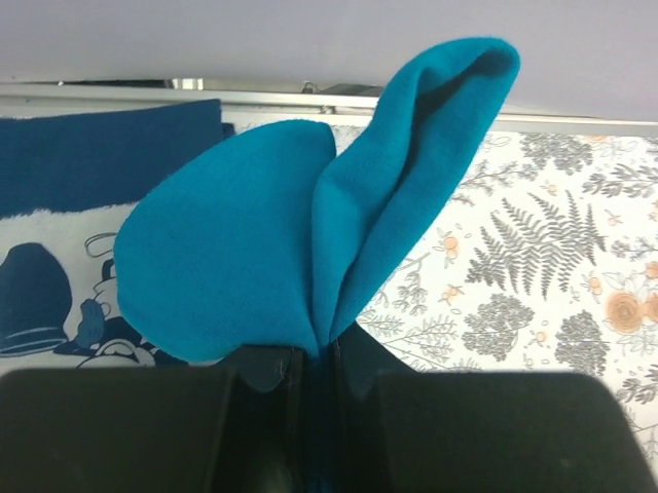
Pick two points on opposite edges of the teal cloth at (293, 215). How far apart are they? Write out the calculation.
True size ≈ 10.4 cm
Edges: (158, 345), (481, 38)
Size in pixels = sqrt((481 - 158)^2 + (345 - 38)^2) = 446 px
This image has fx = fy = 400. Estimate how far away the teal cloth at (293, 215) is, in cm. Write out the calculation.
Depth = focal length * true size / size in pixels = 400 * 10.4 / 446 = 9.3 cm
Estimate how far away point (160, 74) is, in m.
0.332
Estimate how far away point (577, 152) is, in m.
0.400
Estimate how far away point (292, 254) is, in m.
0.096
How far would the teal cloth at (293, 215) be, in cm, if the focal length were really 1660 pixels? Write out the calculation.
Depth = focal length * true size / size in pixels = 1660 * 10.4 / 446 = 38.7 cm
